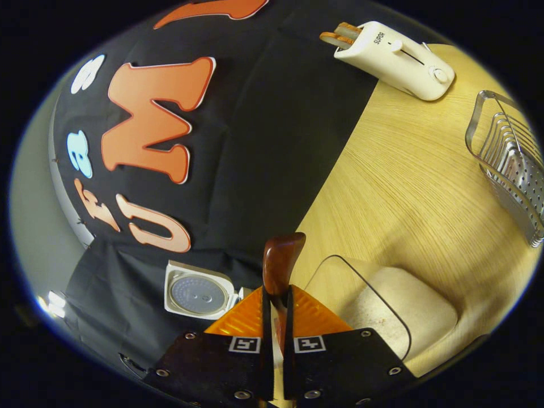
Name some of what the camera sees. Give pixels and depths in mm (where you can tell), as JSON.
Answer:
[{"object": "white chopstick holder", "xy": [398, 59]}, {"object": "glass rice bowl", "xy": [392, 317]}, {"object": "light wooden tabletop", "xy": [409, 170], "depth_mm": 217}, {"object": "metal rack", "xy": [514, 164]}]

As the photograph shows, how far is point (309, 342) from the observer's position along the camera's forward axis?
5.9 cm

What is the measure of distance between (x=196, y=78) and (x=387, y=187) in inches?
18.35

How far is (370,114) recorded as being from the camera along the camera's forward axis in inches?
13.43

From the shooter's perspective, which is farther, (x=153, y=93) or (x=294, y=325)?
(x=153, y=93)

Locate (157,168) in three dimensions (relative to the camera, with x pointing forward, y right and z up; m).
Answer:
(0.424, -0.318, 0.113)

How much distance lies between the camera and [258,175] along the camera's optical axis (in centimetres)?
46.5

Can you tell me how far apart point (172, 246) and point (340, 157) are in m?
0.690

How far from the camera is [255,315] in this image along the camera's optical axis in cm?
9.1

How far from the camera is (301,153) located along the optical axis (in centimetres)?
43.3

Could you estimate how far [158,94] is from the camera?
0.296 m

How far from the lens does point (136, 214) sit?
20.37 inches

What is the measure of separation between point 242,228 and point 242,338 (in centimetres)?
51.5

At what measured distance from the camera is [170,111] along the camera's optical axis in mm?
332

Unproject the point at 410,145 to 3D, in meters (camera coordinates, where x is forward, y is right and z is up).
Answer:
(0.219, 0.225, 0.111)

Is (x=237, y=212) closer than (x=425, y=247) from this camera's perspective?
No

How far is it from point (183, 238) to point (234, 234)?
19.5 centimetres
